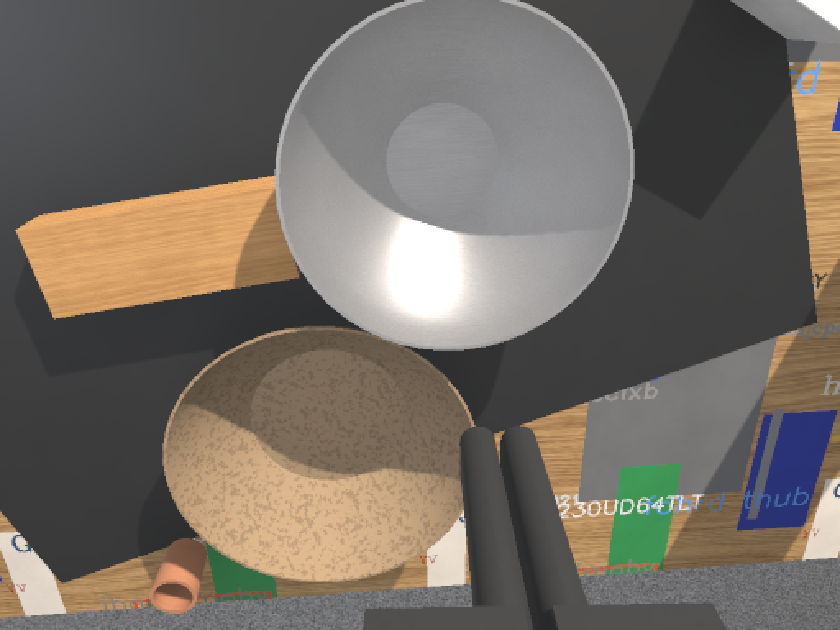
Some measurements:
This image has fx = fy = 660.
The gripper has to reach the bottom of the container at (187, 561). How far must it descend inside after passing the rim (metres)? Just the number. 0.032
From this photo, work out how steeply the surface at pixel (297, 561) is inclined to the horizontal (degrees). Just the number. 62
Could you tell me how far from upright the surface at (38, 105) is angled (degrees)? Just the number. 90
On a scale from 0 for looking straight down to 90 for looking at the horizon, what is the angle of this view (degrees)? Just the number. 25
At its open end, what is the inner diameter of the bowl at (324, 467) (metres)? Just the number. 0.179
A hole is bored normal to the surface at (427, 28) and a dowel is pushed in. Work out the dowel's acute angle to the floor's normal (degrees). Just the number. 55
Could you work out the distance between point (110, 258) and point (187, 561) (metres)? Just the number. 0.221
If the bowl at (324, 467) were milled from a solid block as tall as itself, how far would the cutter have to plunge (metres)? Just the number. 0.051
